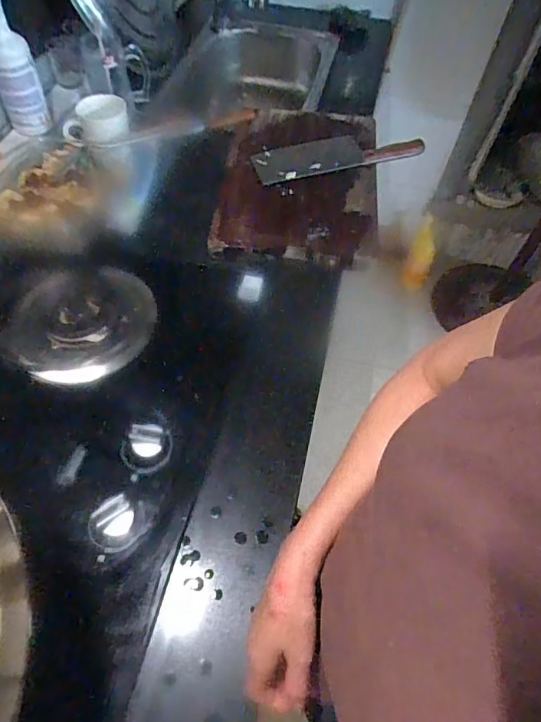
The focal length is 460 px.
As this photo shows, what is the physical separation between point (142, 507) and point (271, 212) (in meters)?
0.507

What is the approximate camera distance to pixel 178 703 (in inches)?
17.24

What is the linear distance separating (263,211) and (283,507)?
0.478 m

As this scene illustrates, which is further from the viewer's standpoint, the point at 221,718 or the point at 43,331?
the point at 43,331

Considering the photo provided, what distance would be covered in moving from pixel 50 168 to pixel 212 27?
0.563 meters

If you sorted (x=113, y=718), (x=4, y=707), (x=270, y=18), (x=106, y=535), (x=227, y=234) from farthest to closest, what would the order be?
(x=270, y=18)
(x=227, y=234)
(x=106, y=535)
(x=113, y=718)
(x=4, y=707)

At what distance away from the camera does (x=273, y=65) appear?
117.5 centimetres

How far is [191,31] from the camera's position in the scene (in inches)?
40.75

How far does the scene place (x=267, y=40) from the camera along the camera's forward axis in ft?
3.641

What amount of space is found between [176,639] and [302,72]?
50.04 inches

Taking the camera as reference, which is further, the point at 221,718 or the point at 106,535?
the point at 106,535

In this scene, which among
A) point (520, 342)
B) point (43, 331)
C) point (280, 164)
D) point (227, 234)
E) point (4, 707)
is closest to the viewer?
point (520, 342)

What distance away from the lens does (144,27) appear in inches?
36.58

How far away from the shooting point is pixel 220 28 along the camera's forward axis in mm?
1071

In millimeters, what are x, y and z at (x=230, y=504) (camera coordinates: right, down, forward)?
(-48, 172, 541)

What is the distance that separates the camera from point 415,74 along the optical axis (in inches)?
55.94

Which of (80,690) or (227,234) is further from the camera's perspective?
(227,234)

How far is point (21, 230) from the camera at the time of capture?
0.656m

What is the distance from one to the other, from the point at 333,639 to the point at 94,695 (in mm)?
271

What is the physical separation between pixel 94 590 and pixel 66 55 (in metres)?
0.927

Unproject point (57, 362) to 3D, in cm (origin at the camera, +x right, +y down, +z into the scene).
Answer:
(-29.0, 0.3, 61.7)

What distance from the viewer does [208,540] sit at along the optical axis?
1.690 ft

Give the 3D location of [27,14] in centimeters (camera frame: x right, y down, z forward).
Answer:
(-41.6, -59.1, 79.6)
